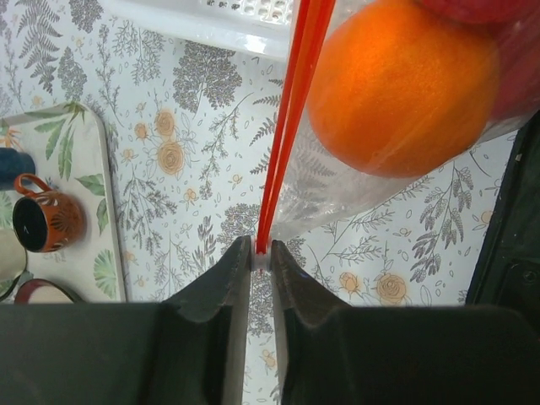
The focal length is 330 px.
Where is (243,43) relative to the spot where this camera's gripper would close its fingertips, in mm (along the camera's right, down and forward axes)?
(-13, -131, 81)

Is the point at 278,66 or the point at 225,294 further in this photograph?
the point at 278,66

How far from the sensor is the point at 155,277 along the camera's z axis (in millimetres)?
436

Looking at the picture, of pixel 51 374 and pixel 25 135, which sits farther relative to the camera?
pixel 25 135

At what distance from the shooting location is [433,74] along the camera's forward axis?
11.9 centimetres

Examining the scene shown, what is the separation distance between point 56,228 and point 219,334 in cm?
44.6

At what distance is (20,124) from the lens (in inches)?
19.70

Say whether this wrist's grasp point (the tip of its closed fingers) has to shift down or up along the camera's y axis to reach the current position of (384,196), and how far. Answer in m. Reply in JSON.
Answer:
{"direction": "up", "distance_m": 0.026}

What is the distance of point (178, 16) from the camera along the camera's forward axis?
0.816 ft

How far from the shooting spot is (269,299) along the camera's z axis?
1.213 feet

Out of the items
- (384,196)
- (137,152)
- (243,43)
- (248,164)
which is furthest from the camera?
(137,152)

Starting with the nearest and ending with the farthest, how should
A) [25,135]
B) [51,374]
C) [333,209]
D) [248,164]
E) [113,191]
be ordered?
[51,374] → [333,209] → [248,164] → [113,191] → [25,135]

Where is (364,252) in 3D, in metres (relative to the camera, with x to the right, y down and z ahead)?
(0.098, 0.045, 0.319)

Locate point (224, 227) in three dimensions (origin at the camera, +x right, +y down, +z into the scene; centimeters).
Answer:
(-4.5, 2.5, 38.1)

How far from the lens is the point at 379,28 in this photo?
0.411 ft

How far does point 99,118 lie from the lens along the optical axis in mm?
432

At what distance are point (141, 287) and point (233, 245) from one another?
0.37 metres

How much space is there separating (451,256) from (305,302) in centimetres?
26.2

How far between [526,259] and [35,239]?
54.5cm

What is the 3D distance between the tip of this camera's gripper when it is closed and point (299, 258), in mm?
205

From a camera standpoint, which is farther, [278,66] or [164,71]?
[164,71]

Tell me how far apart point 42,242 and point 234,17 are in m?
0.37

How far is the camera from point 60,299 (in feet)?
1.65

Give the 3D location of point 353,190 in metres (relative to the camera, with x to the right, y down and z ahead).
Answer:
(0.084, -0.014, 0.305)

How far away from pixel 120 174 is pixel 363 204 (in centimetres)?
31.3

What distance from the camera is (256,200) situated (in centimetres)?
35.9

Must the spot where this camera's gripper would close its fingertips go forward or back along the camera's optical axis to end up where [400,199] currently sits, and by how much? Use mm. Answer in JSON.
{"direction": "forward", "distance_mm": 149}
